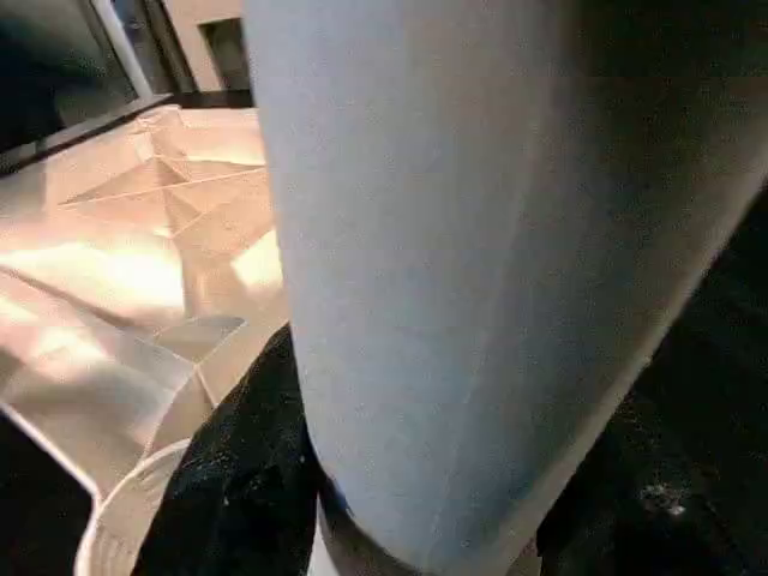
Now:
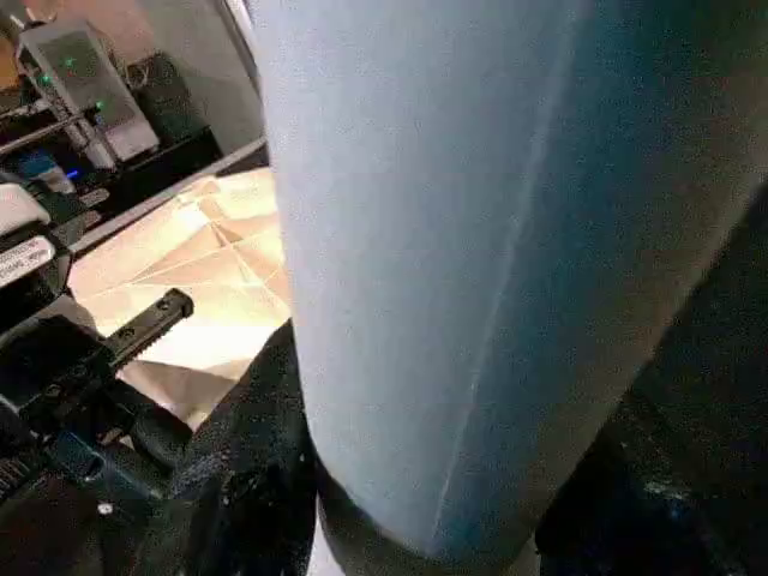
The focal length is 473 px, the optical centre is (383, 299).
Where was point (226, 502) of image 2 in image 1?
on the gripper
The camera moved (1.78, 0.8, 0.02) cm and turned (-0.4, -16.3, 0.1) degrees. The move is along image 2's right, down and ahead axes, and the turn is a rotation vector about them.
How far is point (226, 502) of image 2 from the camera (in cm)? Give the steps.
Match in image 1: it moves with the camera, so can't triangulate
Depth by eye ≈ 6.2 cm
